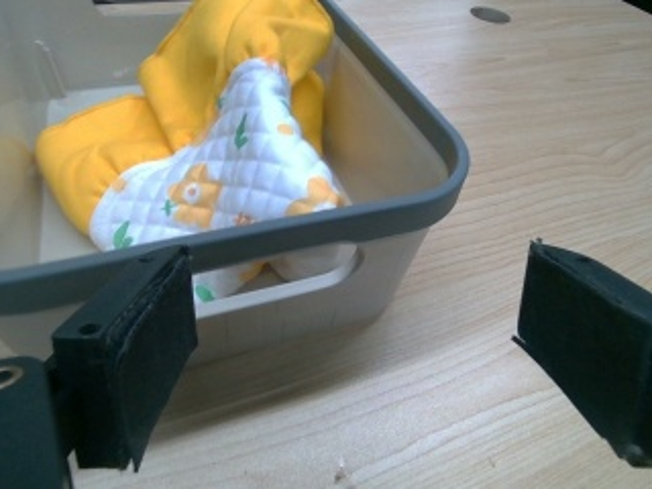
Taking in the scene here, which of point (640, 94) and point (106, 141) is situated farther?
point (640, 94)

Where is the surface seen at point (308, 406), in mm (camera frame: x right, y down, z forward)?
(-8, 70, 191)

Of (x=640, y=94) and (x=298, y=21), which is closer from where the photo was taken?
(x=298, y=21)

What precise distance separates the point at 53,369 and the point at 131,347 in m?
0.011

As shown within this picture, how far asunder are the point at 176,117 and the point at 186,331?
0.172 meters

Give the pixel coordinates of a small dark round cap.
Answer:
[490, 13]

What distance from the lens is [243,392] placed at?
7.53 inches

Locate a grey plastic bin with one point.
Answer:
[435,192]

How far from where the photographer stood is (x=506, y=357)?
0.219m

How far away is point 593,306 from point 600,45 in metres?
0.560

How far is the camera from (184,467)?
16.9cm

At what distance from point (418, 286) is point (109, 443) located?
0.196 m

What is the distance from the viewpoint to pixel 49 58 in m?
0.293

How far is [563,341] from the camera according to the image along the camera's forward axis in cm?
8.5

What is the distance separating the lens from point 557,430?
0.197 m

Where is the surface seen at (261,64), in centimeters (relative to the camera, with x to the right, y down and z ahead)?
(-2.8, -7.9, 19.2)

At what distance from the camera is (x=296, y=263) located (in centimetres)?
18.5

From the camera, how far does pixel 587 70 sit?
46.0 cm

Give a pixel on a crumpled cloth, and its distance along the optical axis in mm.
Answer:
[227, 153], 195 mm

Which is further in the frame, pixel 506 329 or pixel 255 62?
pixel 506 329
